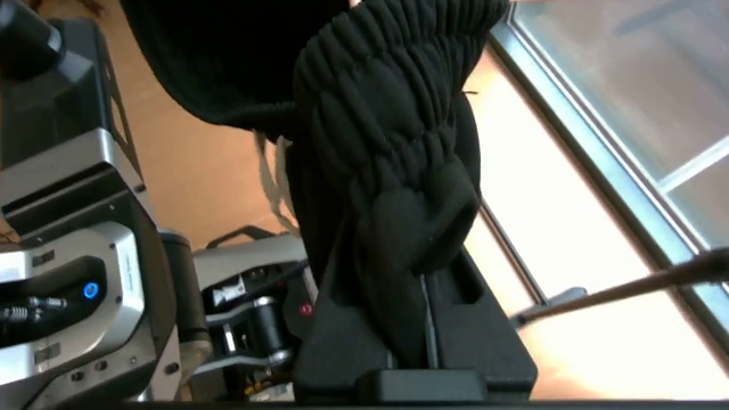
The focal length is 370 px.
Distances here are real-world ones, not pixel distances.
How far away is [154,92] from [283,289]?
3.923 feet

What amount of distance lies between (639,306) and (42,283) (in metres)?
1.353

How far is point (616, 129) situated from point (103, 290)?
1462 mm

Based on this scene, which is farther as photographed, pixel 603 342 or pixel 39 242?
pixel 603 342

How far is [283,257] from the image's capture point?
99.7 cm

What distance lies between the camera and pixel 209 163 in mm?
1442

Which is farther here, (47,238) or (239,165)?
(239,165)

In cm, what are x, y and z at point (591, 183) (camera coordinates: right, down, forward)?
(76.7, -7.3, 121.0)

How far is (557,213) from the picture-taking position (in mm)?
1200

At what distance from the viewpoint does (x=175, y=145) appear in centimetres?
150.1

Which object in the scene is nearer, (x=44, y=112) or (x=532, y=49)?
(x=44, y=112)

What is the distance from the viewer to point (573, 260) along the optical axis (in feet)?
3.744

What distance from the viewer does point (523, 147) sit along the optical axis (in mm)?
1300

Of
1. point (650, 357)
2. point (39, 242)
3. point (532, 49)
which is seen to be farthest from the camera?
point (532, 49)

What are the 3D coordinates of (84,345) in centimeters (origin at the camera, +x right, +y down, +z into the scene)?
(-27.8, 14.1, 36.4)

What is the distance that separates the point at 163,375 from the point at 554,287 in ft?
3.609

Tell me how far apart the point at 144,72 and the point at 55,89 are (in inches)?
55.88

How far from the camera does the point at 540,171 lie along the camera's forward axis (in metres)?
1.259

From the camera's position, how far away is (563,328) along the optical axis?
1068mm

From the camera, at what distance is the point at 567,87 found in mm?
1321

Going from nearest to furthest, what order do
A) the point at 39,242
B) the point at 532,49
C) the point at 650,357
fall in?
the point at 39,242 < the point at 650,357 < the point at 532,49

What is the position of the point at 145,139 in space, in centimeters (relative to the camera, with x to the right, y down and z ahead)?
(-91.4, -28.1, 153.8)

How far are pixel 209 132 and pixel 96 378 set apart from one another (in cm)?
126.8
